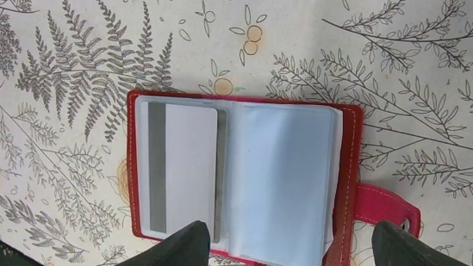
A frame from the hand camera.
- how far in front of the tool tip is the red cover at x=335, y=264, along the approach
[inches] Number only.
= 0.8
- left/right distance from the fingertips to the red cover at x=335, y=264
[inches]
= 1.0 right
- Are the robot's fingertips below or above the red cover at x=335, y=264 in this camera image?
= above
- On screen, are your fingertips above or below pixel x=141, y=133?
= below
